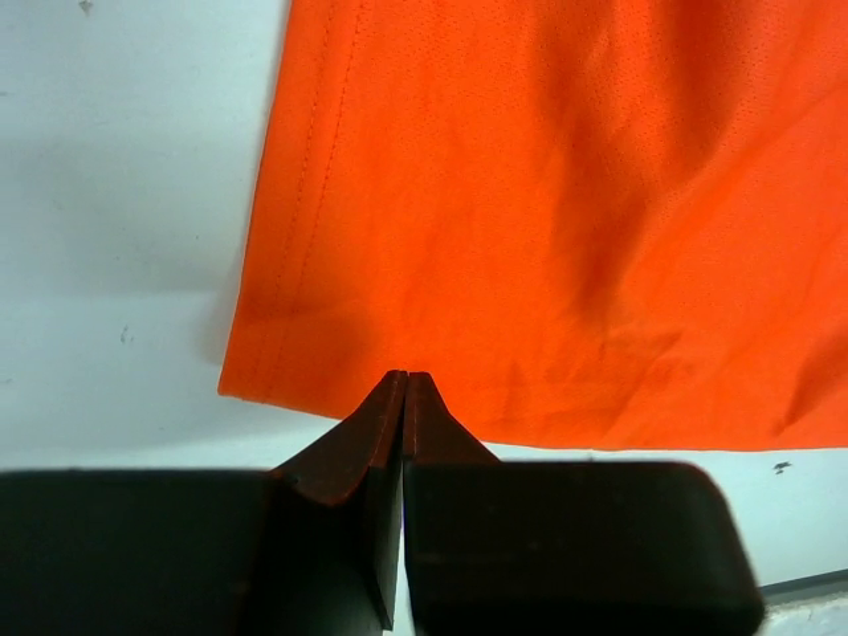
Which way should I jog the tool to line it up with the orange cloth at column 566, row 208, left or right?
Right.
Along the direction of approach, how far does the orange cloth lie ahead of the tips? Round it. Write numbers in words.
Five centimetres.
